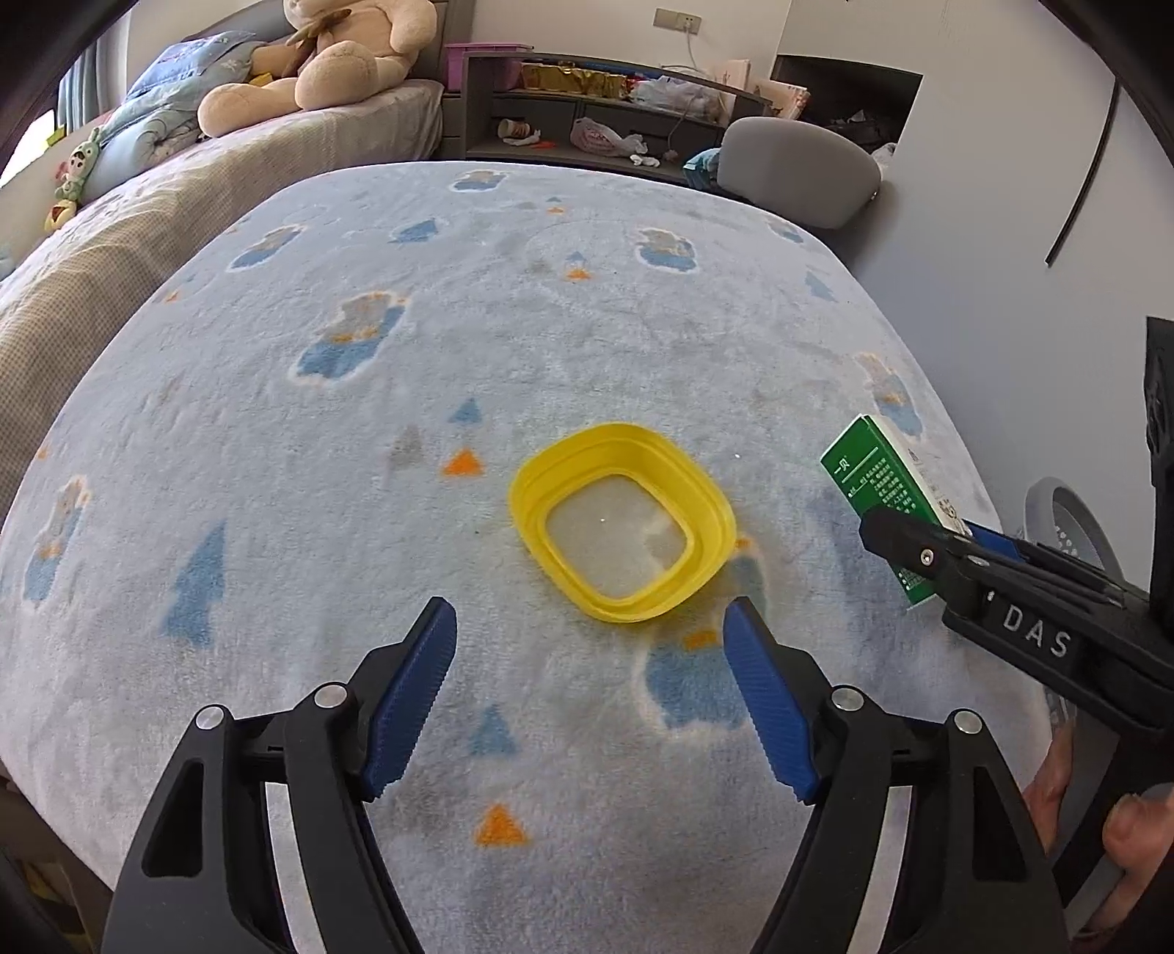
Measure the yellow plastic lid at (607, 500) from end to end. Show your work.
Physical size ≈ 7.2 cm
Edges: (558, 442), (688, 597)
Size in pixels = √((688 − 558)² + (597 − 442)²) = 202 px
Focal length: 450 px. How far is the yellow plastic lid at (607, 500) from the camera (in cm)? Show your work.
Distance = focal length × physical size ÷ size in pixels = 450 × 7.2 ÷ 202 = 16.0 cm
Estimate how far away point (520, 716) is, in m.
0.125
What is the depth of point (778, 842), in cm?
10.8
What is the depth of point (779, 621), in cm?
15.5
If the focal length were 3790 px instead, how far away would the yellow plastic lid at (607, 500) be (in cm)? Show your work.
Distance = focal length × physical size ÷ size in pixels = 3790 × 7.2 ÷ 202 = 135.1 cm
